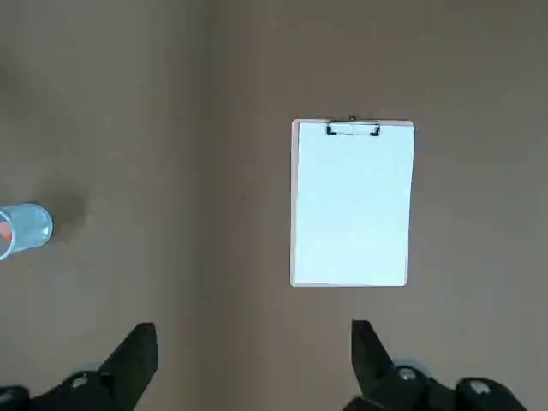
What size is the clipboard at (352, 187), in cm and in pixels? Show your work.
True size ≈ 31.3 cm
Edges: (351, 286), (353, 117)
Size in the image = √((353 - 351)² + (286 - 117)²) = 169 px
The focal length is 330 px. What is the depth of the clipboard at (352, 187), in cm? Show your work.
Depth = focal length × true size / size in the image = 330 × 31.3 / 169 = 61.1 cm
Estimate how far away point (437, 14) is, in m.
0.587
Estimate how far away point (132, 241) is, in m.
0.613
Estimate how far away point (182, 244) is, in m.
0.615
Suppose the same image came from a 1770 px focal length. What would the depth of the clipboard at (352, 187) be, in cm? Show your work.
Depth = focal length × true size / size in the image = 1770 × 31.3 / 169 = 327.8 cm
